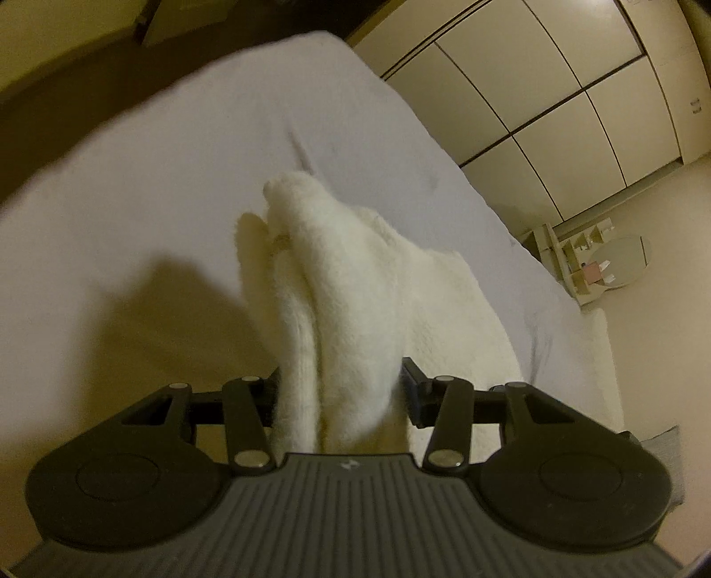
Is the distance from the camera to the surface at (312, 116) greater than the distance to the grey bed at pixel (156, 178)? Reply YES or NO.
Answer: YES
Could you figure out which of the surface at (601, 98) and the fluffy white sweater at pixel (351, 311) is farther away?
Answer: surface at (601, 98)
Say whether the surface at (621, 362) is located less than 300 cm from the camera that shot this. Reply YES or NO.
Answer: YES
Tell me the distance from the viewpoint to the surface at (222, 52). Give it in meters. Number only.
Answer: 1.409
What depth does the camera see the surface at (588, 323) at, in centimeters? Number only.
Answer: 154.1
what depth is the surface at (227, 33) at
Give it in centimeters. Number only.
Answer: 149.0
